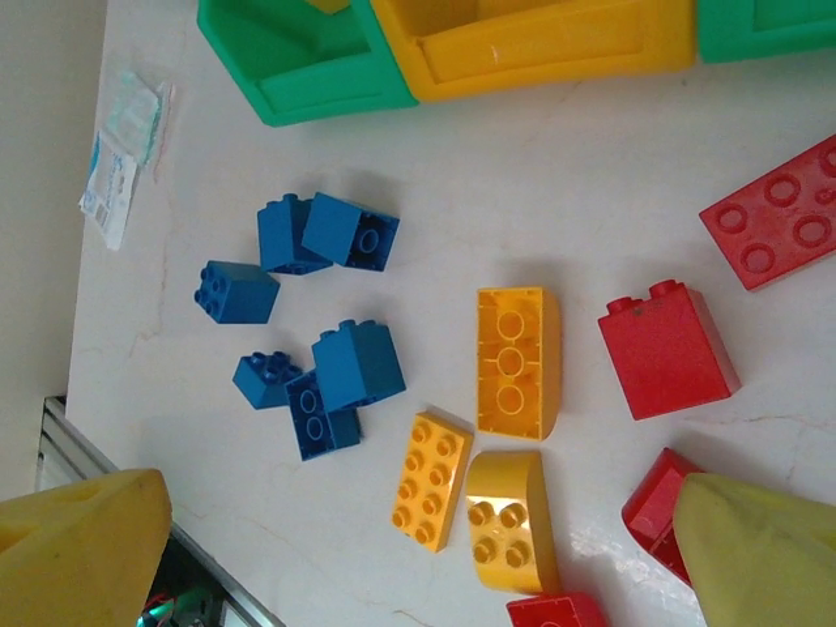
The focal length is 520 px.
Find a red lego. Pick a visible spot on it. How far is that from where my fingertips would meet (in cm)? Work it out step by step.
Where the fingertips would meet: pixel (422, 497), depth ≈ 9.4 cm
Red lego: pixel (773, 227), depth ≈ 16.5 cm
Forward = object depth - fingertip depth = 16.5 - 9.4 = 7.1 cm
Right of the fingertips ≈ 11.5 cm
Down from the fingertips ≈ -6.1 cm
Total distance = sqrt(forward^2 + right^2 + down^2) = sqrt(7.1^2 + 11.5^2 + (-6.1)^2) = 14.8 cm
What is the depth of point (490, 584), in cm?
22.9
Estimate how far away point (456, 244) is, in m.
0.264
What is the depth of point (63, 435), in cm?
59.7
